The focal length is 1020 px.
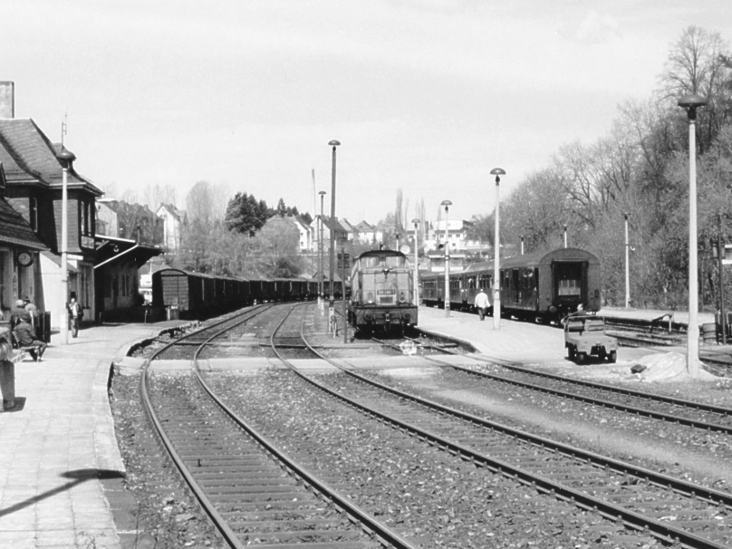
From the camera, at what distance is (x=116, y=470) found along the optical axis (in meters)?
11.2

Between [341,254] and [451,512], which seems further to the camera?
[341,254]

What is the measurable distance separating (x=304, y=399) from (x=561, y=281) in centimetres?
2459

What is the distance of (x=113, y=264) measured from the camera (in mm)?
55150

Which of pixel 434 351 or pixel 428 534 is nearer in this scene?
pixel 428 534

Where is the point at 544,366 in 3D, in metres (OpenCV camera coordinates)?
(4.64, 2.39, 26.43)

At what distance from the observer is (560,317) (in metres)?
42.9

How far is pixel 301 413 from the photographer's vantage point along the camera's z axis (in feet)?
56.3

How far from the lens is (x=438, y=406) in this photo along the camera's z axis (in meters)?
17.2

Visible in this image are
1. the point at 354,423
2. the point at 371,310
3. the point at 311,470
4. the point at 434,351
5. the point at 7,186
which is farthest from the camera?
the point at 7,186

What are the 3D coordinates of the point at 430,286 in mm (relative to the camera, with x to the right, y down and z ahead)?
(4849, 917, 76357)

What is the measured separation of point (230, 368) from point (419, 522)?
1773cm

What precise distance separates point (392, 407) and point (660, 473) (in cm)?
736

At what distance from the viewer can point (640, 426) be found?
1520 centimetres

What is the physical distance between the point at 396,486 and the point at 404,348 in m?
21.8

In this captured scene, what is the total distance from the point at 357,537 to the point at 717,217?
2008 inches

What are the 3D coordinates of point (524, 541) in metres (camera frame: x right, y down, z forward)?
(1.31, 2.19, 8.37)

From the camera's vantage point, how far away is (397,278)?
3961 cm

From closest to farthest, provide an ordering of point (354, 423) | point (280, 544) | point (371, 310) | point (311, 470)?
point (280, 544), point (311, 470), point (354, 423), point (371, 310)

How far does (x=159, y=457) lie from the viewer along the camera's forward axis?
1303cm

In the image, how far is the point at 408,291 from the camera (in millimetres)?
39663

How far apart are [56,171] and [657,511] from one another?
44.1m

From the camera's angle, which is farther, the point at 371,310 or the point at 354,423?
the point at 371,310
